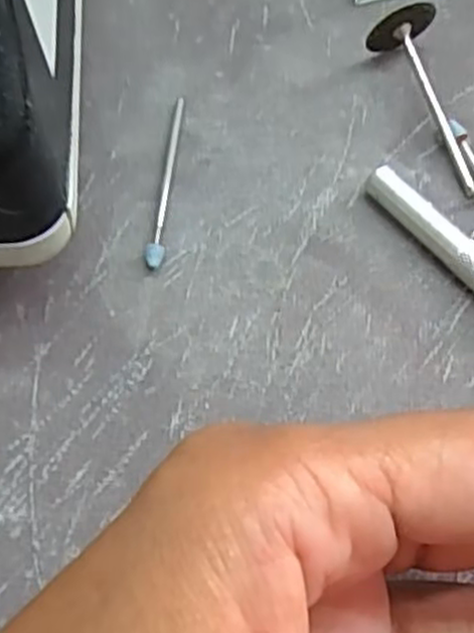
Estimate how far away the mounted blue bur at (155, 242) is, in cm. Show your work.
Edge pixels: (175, 103), (152, 273)
Real size ≈ 4.0 cm
Apparent size = √((175 − 152)² + (273 − 103)²) = 172 px
Focal length ≈ 750 px
Distance from the camera = focal length × real size ÷ apparent size = 750 × 4.0 ÷ 172 = 17.4 cm
